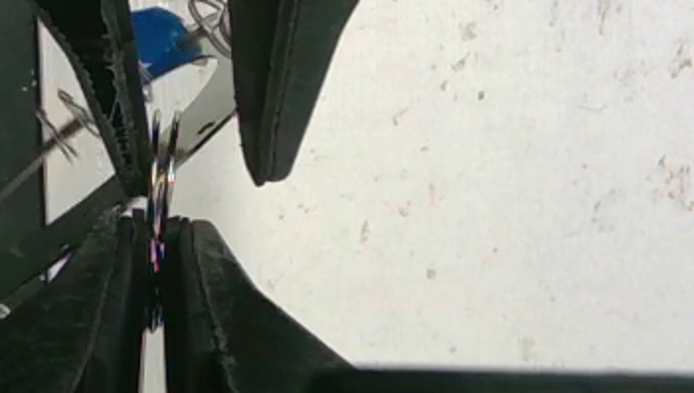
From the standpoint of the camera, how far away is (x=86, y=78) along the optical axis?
11.0cm

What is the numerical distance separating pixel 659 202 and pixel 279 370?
1.550 ft

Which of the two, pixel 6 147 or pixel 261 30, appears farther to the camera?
pixel 6 147

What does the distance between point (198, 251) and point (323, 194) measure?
1.015 ft

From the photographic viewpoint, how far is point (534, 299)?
0.493 meters

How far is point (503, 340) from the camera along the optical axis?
19.21 inches

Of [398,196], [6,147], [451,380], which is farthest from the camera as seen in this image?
[398,196]

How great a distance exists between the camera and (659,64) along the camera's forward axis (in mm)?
505

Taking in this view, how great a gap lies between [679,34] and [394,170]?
0.612ft

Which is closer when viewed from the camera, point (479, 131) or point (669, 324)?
point (479, 131)

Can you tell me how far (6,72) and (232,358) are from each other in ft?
0.997

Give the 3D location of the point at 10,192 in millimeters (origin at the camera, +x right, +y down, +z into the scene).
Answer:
(-146, -1, 357)

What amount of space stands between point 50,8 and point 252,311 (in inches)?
1.67

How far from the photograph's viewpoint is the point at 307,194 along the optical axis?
1.384 feet

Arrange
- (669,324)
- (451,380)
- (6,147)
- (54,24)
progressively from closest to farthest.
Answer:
1. (451,380)
2. (54,24)
3. (6,147)
4. (669,324)

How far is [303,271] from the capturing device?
42.8 cm

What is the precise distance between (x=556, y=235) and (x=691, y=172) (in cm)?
9.4

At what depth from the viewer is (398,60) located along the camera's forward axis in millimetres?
432

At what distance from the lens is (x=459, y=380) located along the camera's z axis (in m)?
0.037

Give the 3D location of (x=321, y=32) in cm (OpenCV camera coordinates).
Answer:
(-0.4, -2.2, 11.5)

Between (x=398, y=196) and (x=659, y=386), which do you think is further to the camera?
(x=398, y=196)

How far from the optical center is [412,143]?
1.455 feet

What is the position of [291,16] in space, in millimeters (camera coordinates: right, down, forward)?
(-7, -23, 110)
